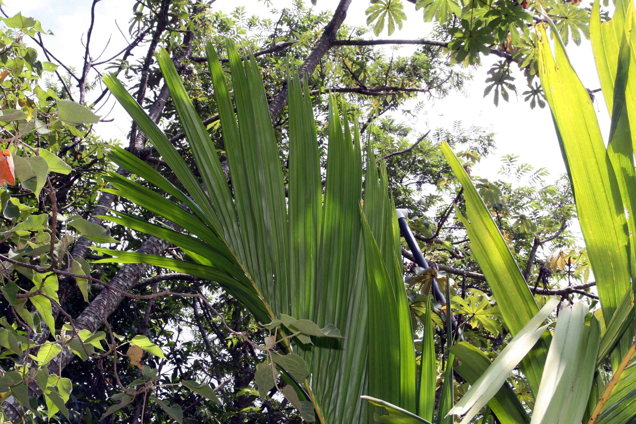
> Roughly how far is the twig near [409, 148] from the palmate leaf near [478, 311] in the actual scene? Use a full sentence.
The Euclidean distance from the twig near [409, 148] to the palmate leaf near [478, 311] measures 210.6 centimeters.
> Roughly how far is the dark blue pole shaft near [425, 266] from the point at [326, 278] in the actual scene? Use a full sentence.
The Euclidean distance from the dark blue pole shaft near [425, 266] to the point at [326, 278] measures 78.3 centimeters.
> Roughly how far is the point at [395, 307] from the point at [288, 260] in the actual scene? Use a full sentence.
The Euclidean distance from the point at [395, 307] to the point at [288, 260] measures 45.0 centimeters.
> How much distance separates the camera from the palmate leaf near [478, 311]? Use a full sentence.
Measured from the camera, the palmate leaf near [478, 311] is 254.0 centimeters away.
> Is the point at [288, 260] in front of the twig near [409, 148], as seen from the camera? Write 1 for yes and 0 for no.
1
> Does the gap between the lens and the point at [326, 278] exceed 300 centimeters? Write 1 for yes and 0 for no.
0
